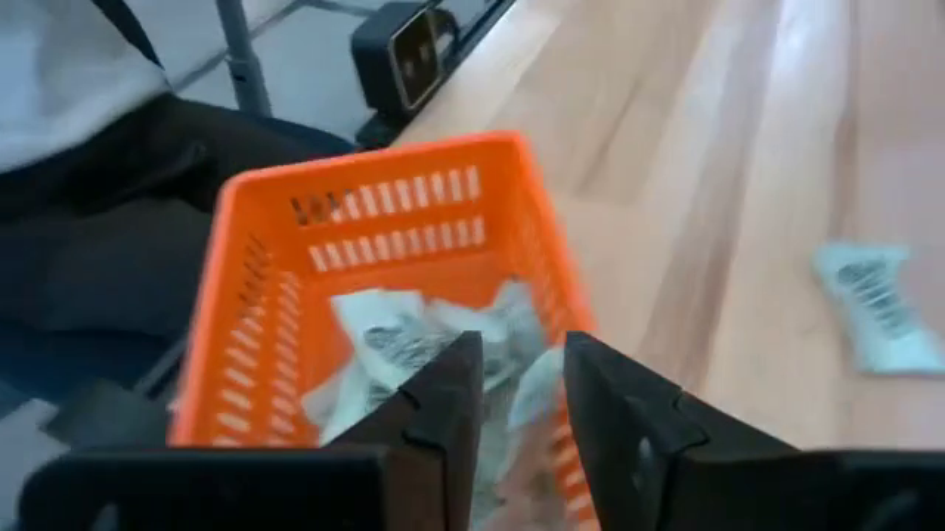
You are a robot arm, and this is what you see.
the move, not forward, that aims the claw at the orange basket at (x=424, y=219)?

Left 1.3 inches, up 0.2 inches

What's the approach distance from the fingertips to the orange basket?

Approximately 3.9 inches

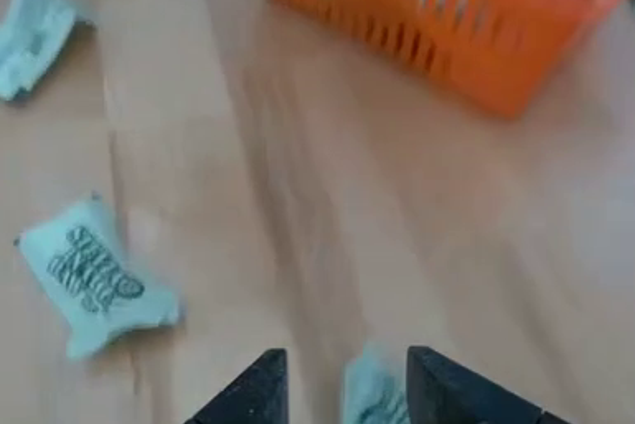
the move, not forward, that aims the claw at the orange basket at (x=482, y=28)?

Right 1.9 inches, up 2.8 inches

What's the approach distance from the fingertips to the pale green sachet at (x=112, y=301)?

Approximately 2.0 inches

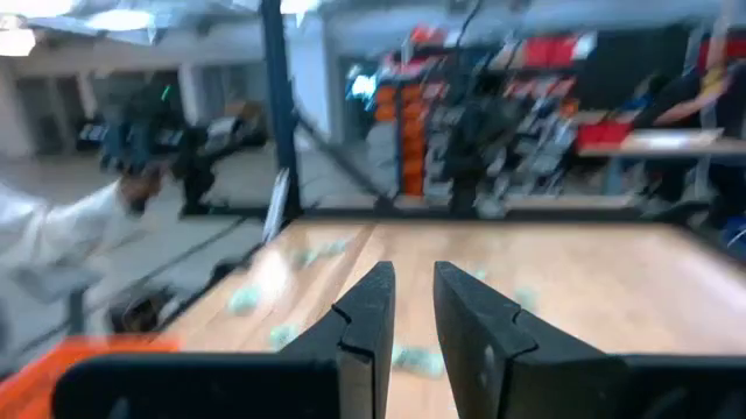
the move, not forward, that aims the claw at the orange basket at (x=27, y=389)?

Left 10.8 inches, down 6.6 inches

What's the approach distance from the fingertips to the orange basket at (x=27, y=389)?

Approximately 4.9 inches

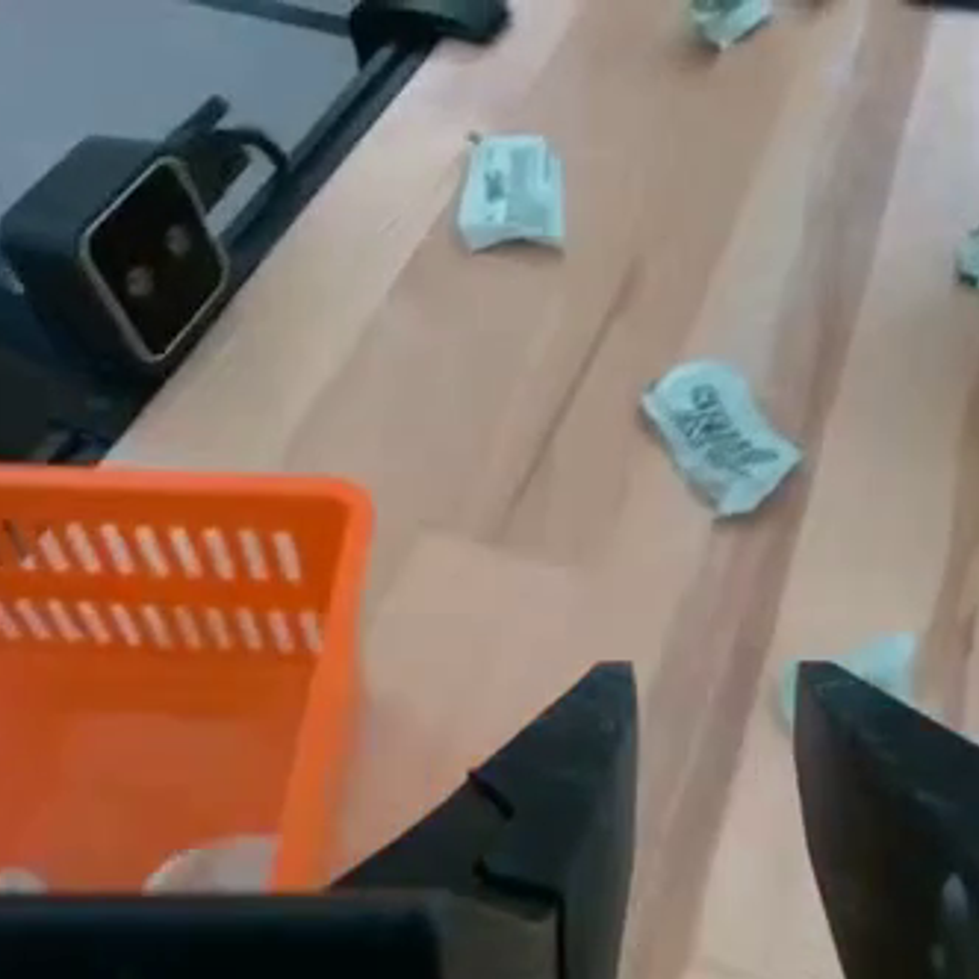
What's the approach distance from the fingertips to the orange basket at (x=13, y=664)?

Approximately 3.8 inches

